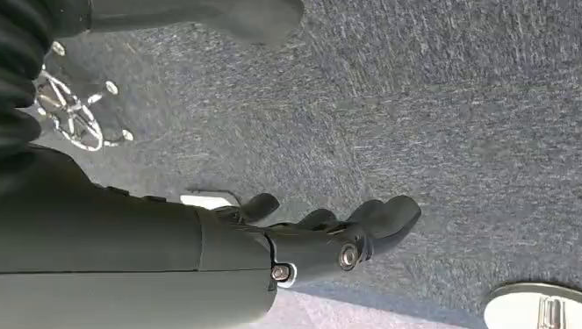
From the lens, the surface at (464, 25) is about 57.7 cm away.
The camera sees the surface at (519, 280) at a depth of 86.1 cm.
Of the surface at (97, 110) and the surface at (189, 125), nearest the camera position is the surface at (189, 125).
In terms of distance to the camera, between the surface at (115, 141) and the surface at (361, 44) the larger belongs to the surface at (115, 141).
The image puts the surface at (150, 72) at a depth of 105.8 cm.
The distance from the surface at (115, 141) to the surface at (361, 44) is 104.1 cm.
